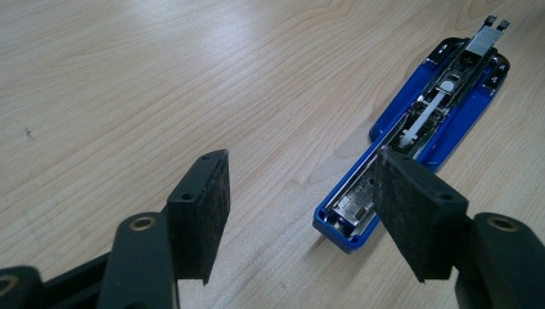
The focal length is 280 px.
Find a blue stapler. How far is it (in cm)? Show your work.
Location: (440, 103)
Endpoints: (388, 107), (449, 154)
Apparent size = √((449 - 388)² + (154 - 107)²) = 77 px
Physical size ≈ 5.0 cm
Depth = focal length · physical size / apparent size = 280 · 5.0 / 77 = 18.2 cm
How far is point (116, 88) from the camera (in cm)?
22.6
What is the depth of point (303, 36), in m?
0.262
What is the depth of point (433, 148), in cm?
17.6
